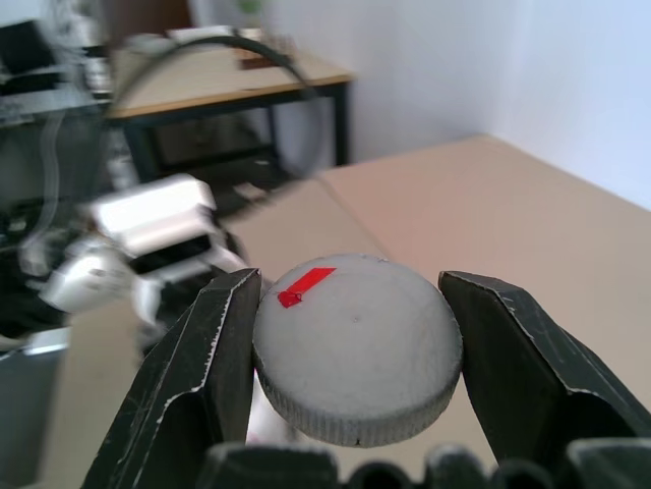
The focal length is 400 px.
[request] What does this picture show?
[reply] A black gripper holds a round grey cap with a red mark over a light brown table, with a blurry robot arm and another table in the background.
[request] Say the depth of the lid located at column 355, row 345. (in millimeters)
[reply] 82 millimetres
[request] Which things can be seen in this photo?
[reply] A round grey ribbed cap with a red mark, two black gripper fingers, a white and black robot arm, tables, a cable and a pale wall.
